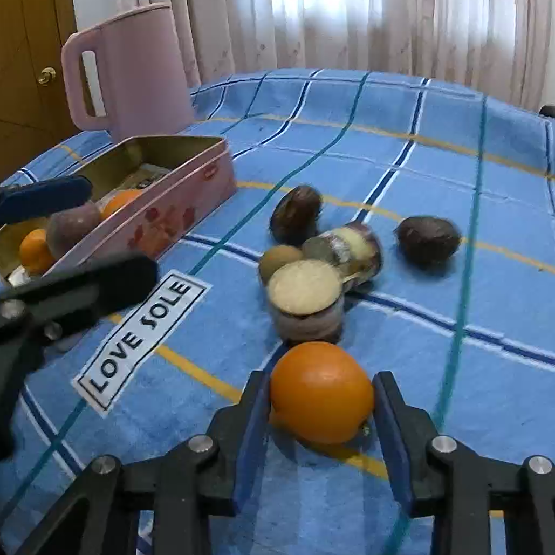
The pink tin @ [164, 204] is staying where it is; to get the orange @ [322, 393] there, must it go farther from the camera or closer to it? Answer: Farther.
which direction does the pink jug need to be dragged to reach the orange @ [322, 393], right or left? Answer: Right.
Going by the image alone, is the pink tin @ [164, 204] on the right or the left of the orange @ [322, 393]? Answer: Left.
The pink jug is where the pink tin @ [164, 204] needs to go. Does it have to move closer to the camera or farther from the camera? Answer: Farther.
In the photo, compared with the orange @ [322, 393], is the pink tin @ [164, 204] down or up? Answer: Up.
